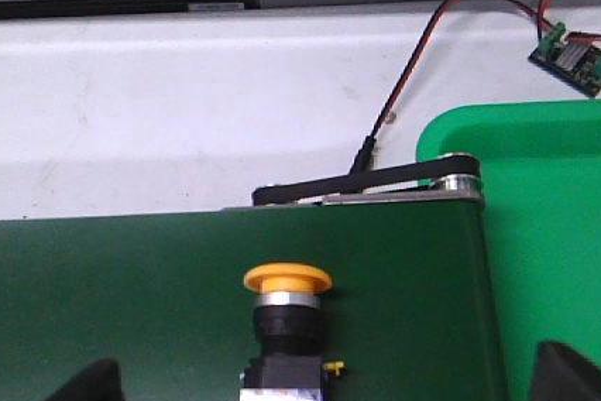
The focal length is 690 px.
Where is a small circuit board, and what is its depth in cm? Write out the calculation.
Pixel: (576, 61)
Edge pixels: (565, 81), (588, 42)
Span in pixels = √((588 − 565)² + (81 − 42)²) = 45 px
Physical span ≈ 3.0 cm
Distance from the camera = focal length × physical span ÷ span in pixels = 690 × 3.0 ÷ 45 = 46.0 cm
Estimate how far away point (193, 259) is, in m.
0.328
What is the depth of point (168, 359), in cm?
30.8
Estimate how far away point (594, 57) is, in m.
0.448
